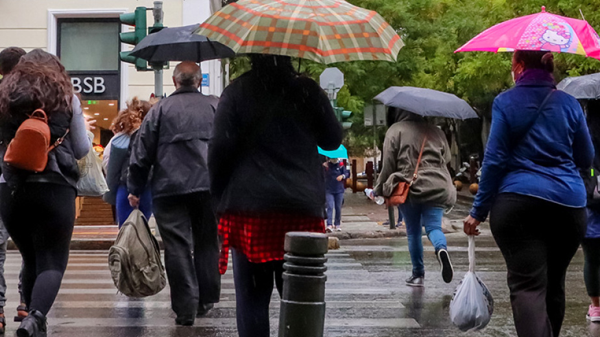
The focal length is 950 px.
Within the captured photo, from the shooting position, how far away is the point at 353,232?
58.5ft

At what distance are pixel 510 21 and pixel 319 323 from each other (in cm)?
246

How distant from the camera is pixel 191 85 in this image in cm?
721

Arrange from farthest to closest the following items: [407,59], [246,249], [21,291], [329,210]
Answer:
[407,59] → [329,210] → [21,291] → [246,249]

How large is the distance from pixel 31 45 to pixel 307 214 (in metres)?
17.5

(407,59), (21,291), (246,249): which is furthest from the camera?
(407,59)

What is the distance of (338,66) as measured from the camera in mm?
28791

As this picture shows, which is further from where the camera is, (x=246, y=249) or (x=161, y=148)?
(x=161, y=148)

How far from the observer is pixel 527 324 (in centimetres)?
469

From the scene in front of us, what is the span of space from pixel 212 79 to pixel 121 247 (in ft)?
58.9

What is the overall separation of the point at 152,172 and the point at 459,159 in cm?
5028

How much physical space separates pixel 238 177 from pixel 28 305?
240 cm

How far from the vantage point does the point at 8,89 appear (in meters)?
5.64

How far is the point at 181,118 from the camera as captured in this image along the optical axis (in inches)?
277

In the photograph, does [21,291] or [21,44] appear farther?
[21,44]

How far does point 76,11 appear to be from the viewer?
20645 millimetres

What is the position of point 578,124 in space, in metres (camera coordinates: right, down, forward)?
(1.45, -0.23, 4.94)

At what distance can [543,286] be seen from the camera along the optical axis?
188 inches

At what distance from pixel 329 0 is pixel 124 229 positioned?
2875mm

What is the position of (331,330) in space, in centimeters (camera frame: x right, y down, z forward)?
(23, 116, 683)

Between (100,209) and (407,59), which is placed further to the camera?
(407,59)

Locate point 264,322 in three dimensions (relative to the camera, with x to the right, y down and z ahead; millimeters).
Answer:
(-167, 733, 4540)

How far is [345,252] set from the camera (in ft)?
46.0
